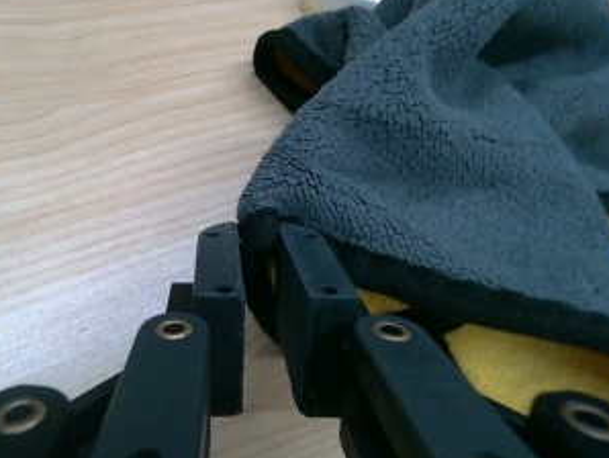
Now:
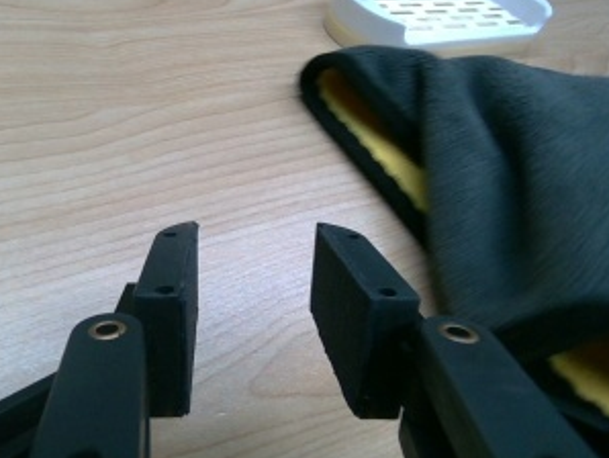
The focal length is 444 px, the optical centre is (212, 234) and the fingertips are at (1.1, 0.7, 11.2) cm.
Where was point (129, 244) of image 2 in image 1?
[88, 253]
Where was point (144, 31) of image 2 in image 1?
[108, 21]
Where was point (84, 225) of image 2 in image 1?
[41, 235]
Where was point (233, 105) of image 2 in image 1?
[202, 97]
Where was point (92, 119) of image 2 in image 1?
[51, 119]
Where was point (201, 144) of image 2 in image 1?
[167, 141]
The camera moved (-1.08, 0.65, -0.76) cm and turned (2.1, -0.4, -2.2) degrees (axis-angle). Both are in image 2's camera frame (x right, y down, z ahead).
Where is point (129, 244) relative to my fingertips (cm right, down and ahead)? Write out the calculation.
Match in image 1: (88, 253)
Lens distortion: small
With the camera's turn undone = (88, 253) rotated by (-2.1, 0.4, 2.2) degrees = (90, 265)
Disparity in x = 90 - 129 = -39 px
Pixels from centre = 90 - 212 = -122 px
Depth = (focal length × move right - pixels from centre × move ahead) / disparity = (444 × (-1.08) - (-122) × (-0.76)) / (-39) = (-479.52 - 92.72) / (-39) = -572.24 / (-39) = 14.7 cm
Right of the camera = (x - centre x) × depth / focal length = (129 - 212) × 14.7 / 444 = -2.7 cm
Down from the camera = (y - centre y) × depth / focal length = (244 - 234) × 14.7 / 444 = 0.3 cm
From the fingertips = (right, down, depth) - fingertips = (-2.7, 0.3, 14.7) - (1.1, 0.7, 11.2) = (-3.8, -0.4, 3.5) cm
Between the fingers? no
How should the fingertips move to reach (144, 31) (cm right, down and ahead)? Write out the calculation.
Match in image 1: (108, 21)
Lens distortion: small
With the camera's turn undone = (108, 21) rotated by (-2.1, 0.4, 2.2) degrees = (121, 37)
Disparity in x = 121 - 144 = -23 px
Pixels from centre = 121 - 212 = -91 px
Depth = (focal length × move right - pixels from centre × move ahead) / disparity = (444 × (-1.08) - (-91) × (-0.76)) / (-23) = (-479.52 - 69.16) / (-23) = -548.68 / (-23) = 23.9 cm
Right of the camera = (x - centre x) × depth / focal length = (144 - 212) × 23.9 / 444 = -3.7 cm
Down from the camera = (y - centre y) × depth / focal length = (31 - 234) × 23.9 / 444 = -10.9 cm
From the fingertips = (right, down, depth) - fingertips = (-3.7, -10.9, 23.9) - (1.1, 0.7, 11.2) = (-4.8, -11.6, 12.7) cm
Between the fingers? no
